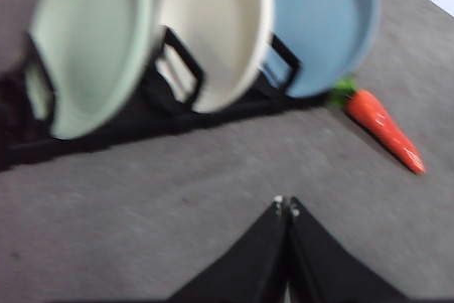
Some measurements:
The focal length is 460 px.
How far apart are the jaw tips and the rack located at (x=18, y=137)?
The fingertips are 15 inches from the rack.

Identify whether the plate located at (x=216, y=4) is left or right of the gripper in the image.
The plate located at (x=216, y=4)? left.

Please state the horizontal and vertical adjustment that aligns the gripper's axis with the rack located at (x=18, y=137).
Go 10 inches to the left and 4 inches down.

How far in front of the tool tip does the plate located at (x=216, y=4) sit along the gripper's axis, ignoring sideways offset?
Roughly 17 inches.

